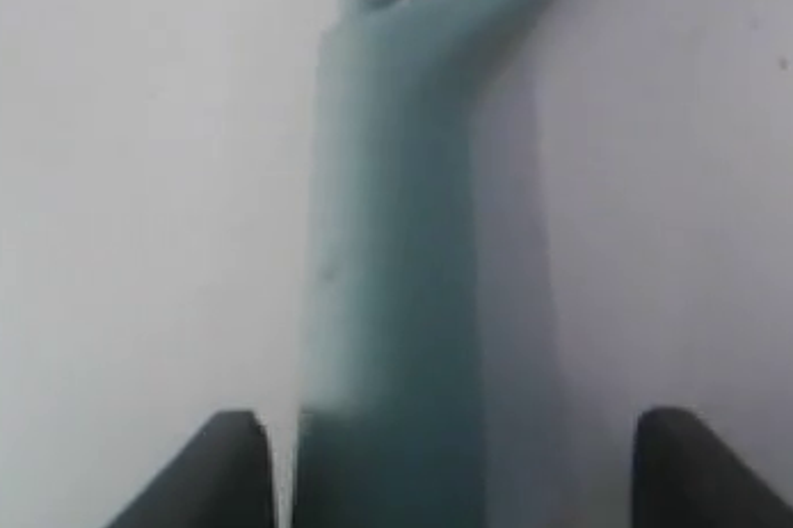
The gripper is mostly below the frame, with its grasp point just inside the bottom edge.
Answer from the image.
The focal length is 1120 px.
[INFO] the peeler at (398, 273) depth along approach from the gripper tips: 0.9 centimeters
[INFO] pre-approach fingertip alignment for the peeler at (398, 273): left 0.4 centimeters / up 2.3 centimeters
